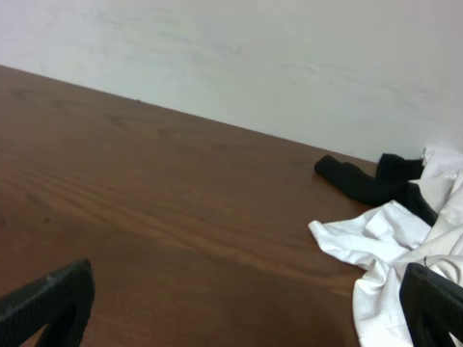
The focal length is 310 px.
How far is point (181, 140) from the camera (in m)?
0.532
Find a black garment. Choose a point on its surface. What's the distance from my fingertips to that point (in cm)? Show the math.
Where the fingertips would meet: pixel (246, 286), depth ≈ 9.5 cm
Black garment: pixel (372, 192), depth ≈ 47.4 cm
Ahead = object depth - fingertip depth = 47.4 - 9.5 = 37.9 cm
Right of the fingertips ≈ 19.1 cm
Down from the fingertips ≈ -0.4 cm
Total distance = √(ahead² + right² + down²) = √(37.9² + 19.1² + (-0.4)²) = 42.4 cm
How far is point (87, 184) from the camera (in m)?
0.383
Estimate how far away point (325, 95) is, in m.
0.571
